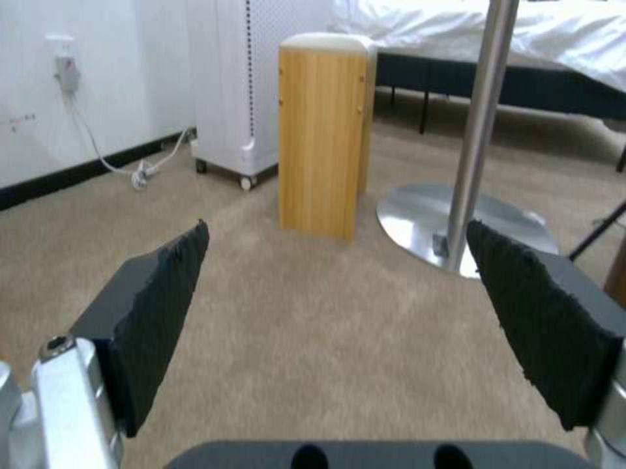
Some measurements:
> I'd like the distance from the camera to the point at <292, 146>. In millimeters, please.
approximately 901 millimeters
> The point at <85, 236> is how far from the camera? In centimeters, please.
approximately 90.5 centimeters
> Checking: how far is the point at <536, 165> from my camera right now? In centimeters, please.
approximately 160.1 centimeters
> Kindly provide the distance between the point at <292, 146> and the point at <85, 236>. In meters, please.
approximately 0.625 meters
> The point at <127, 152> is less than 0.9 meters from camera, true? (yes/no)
no
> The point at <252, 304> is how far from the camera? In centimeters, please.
approximately 72.3 centimeters
